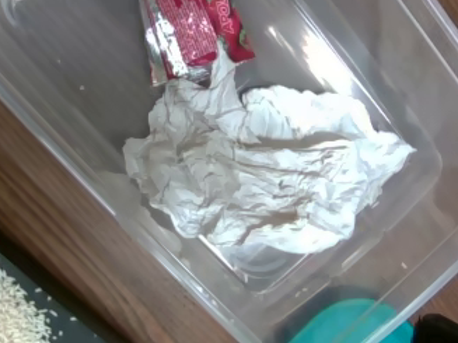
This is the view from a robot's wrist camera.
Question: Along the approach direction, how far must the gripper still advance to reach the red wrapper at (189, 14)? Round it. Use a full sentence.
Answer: The forward offset of the red wrapper at (189, 14) from the gripper's fingertips along the gripper's pointing direction is 8 in.

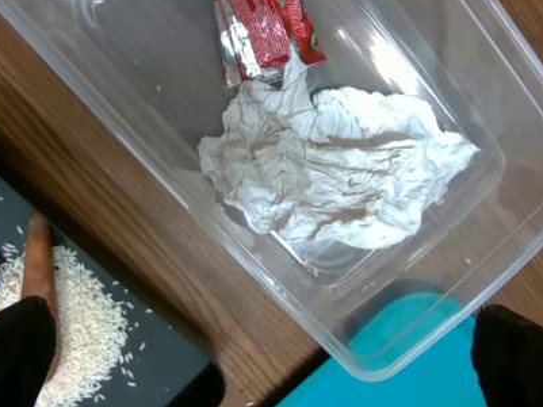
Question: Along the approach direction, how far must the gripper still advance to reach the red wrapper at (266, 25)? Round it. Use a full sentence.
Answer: The forward offset of the red wrapper at (266, 25) from the gripper's fingertips along the gripper's pointing direction is 8 in.

